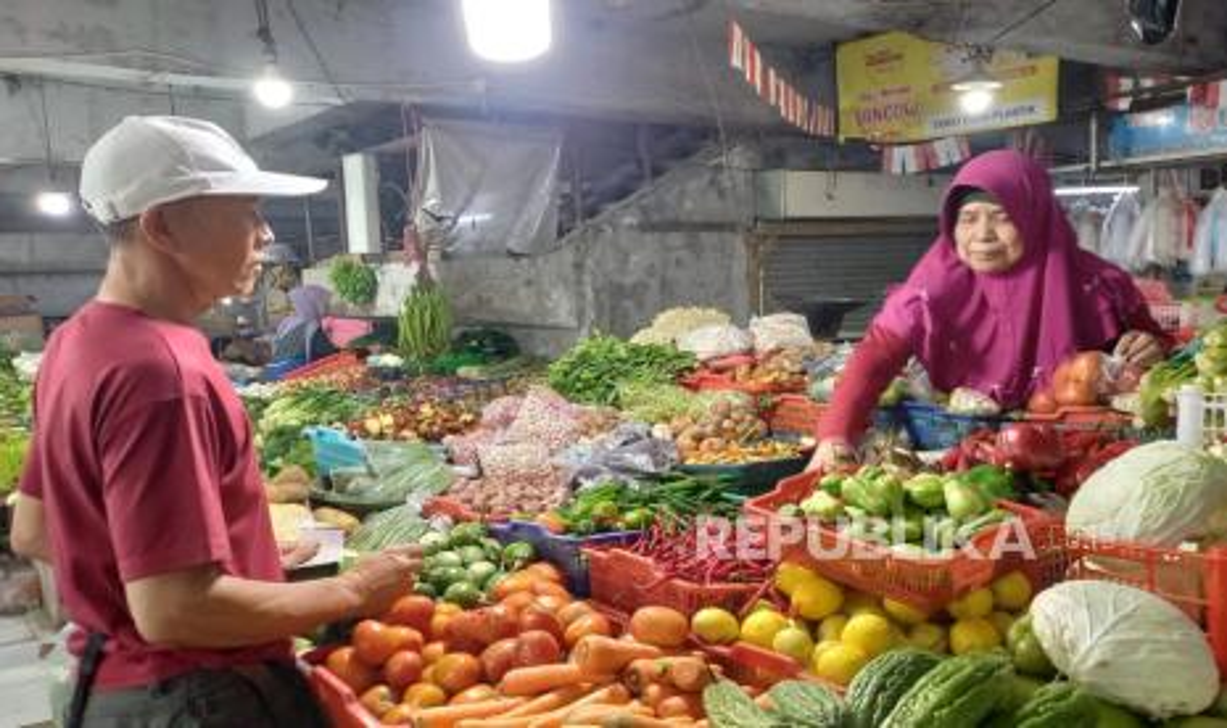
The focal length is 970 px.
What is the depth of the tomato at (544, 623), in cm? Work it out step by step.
Endpoints: (519, 618), (563, 627)
Actual size: about 11.7 cm
Size in the image = sqrt((563 - 519)^2 + (627 - 618)^2) = 45 px
Depth = focal length * actual size / size in the image = 970 * 11.7 / 45 = 252.2 cm
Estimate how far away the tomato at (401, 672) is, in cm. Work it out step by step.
Endpoints: (382, 669), (423, 669)
Actual size: about 10.3 cm
Size in the image = 423 - 382 = 41 px
Depth = focal length * actual size / size in the image = 970 * 10.3 / 41 = 243.7 cm
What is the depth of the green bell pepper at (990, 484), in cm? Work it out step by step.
Endpoints: (961, 476), (1014, 476)
Actual size: about 13.7 cm
Size in the image = 1014 - 961 = 53 px
Depth = focal length * actual size / size in the image = 970 * 13.7 / 53 = 250.7 cm
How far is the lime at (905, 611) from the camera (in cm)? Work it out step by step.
Endpoints: (882, 603), (927, 619)
Actual size: about 10.8 cm
Size in the image = sqrt((927 - 882)^2 + (619 - 603)^2) = 48 px
Depth = focal length * actual size / size in the image = 970 * 10.8 / 48 = 218.2 cm
